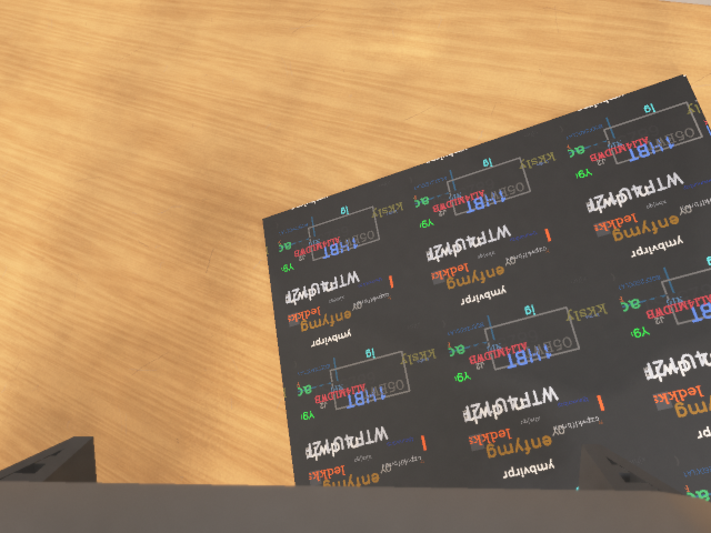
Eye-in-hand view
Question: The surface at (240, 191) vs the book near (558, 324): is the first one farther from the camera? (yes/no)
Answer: yes

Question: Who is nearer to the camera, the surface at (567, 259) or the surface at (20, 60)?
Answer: the surface at (567, 259)

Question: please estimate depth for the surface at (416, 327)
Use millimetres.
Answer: 192 mm

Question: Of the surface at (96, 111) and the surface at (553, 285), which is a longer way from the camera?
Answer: the surface at (96, 111)

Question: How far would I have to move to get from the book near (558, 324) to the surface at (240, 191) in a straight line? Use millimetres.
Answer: 143 mm

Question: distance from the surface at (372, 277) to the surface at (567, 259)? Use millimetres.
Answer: 63 mm

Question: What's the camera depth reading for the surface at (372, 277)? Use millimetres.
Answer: 203 mm

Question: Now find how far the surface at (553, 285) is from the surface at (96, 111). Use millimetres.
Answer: 240 mm

